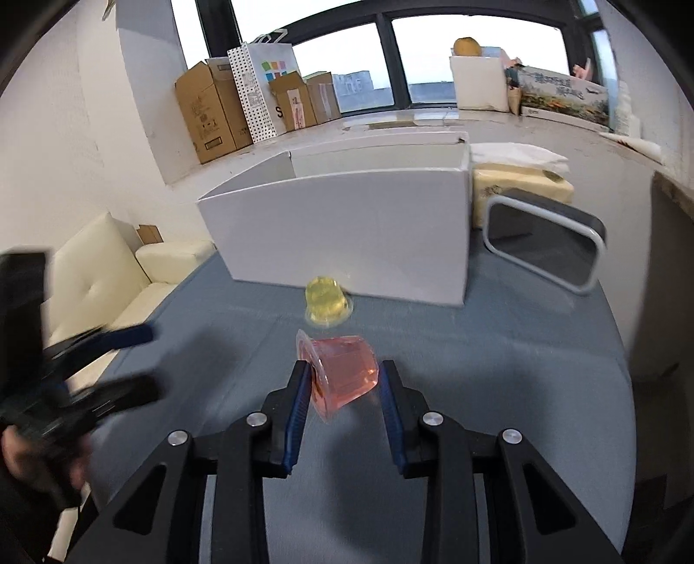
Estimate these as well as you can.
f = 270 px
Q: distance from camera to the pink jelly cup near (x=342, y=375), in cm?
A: 11.6 centimetres
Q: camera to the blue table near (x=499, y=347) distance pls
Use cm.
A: 17.6 centimetres
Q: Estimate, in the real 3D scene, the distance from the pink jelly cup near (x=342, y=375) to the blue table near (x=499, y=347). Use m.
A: 0.134 metres
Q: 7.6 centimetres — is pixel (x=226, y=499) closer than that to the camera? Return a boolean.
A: true
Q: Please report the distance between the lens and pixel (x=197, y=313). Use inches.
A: 11.8 inches
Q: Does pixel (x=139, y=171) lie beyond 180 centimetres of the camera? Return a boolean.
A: false
